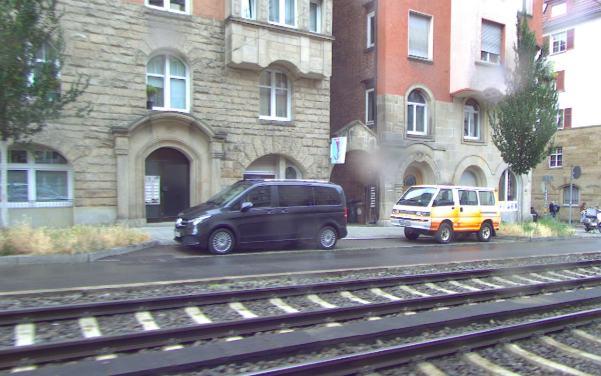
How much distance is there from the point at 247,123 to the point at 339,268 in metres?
9.51

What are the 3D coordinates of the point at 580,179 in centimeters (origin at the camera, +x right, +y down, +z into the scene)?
(2372, -63, 3920)

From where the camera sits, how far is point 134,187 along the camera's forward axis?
14.9 metres

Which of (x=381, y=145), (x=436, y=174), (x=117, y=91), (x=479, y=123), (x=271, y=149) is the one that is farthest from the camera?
(x=479, y=123)

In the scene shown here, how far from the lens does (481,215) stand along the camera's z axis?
17.2 m

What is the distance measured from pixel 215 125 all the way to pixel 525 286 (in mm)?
11545

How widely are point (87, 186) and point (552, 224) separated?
18.1 m

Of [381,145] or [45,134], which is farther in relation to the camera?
[381,145]

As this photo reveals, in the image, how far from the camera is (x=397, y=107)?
2089cm

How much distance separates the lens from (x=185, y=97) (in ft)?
52.9

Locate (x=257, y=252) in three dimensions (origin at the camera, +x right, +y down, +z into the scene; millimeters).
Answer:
(-1075, 1547, 11353)

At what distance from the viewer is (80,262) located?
31.8 ft

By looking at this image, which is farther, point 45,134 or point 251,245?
point 45,134

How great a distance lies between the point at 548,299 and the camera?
678cm

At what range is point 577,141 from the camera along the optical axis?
1555 inches

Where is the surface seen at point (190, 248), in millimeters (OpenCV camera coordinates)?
(-2786, 1483, 11529)

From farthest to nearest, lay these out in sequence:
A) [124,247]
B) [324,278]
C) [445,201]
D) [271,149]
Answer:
[271,149] → [445,201] → [124,247] → [324,278]

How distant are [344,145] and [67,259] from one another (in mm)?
12277

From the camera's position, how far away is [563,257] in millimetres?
11377

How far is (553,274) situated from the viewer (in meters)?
9.85

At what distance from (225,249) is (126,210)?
5018 mm

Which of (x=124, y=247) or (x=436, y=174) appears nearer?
(x=124, y=247)

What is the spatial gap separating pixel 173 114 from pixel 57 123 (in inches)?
139
